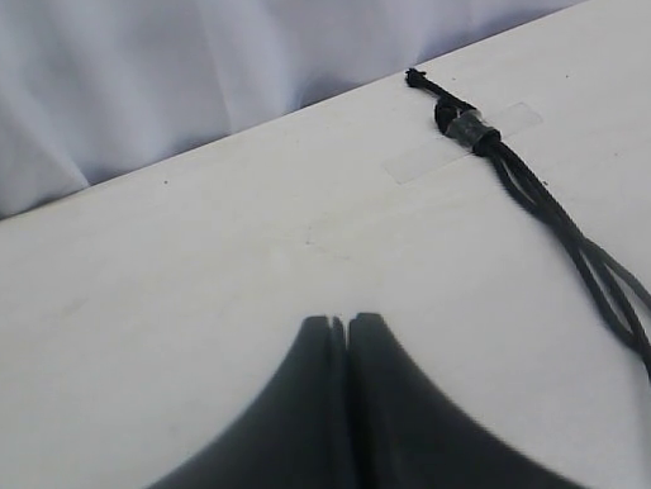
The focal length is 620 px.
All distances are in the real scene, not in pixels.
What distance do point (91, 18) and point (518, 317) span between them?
1.221 ft

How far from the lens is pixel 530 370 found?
0.385m

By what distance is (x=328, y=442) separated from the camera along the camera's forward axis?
0.074m

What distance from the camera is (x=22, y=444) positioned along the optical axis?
40.2 cm

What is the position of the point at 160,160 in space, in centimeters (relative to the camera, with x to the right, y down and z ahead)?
(-15.0, -7.7, 56.9)

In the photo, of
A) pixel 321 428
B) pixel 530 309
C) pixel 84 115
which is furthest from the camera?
pixel 84 115

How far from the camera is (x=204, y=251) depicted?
1.595 feet

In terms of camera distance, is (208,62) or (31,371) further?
(208,62)

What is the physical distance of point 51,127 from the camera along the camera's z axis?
19.82 inches

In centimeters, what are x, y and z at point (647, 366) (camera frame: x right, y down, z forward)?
(19.3, 7.3, 37.4)

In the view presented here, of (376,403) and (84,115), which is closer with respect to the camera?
(376,403)

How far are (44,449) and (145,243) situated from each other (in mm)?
166

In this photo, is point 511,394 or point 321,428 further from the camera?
point 511,394

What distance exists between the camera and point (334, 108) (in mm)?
583

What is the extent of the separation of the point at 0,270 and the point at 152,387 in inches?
7.20

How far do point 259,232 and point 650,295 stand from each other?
0.281 meters

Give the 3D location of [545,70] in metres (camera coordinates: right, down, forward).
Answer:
(0.206, -0.163, 0.577)

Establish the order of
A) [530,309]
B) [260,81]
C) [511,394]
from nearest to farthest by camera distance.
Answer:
[511,394], [530,309], [260,81]

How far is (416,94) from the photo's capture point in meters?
0.580

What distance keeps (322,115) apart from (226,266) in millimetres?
187

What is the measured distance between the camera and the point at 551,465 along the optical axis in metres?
0.348

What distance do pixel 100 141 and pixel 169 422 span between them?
0.257 m

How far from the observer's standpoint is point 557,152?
0.504m
